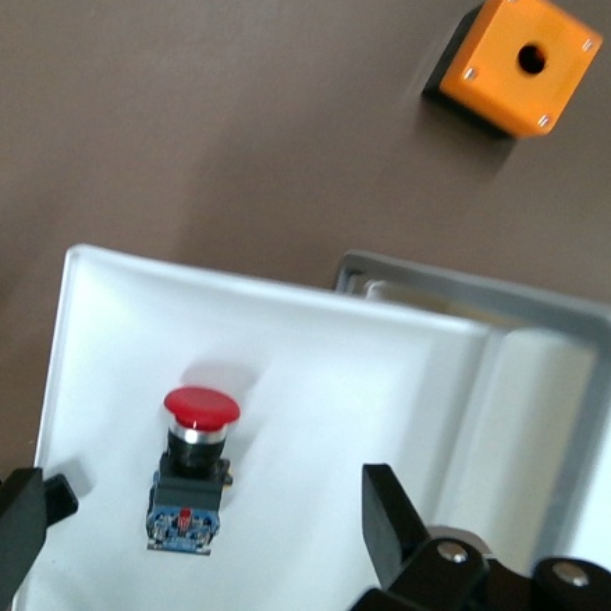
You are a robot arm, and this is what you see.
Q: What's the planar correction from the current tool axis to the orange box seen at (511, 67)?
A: The in-plane displacement from the gripper axis to the orange box seen at (511, 67) amounts to 7.9 inches right and 7.1 inches up.
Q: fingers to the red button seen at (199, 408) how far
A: About 3.3 inches from the red button seen at (199, 408).
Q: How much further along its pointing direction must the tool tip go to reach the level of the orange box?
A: Something like 8.7 inches.
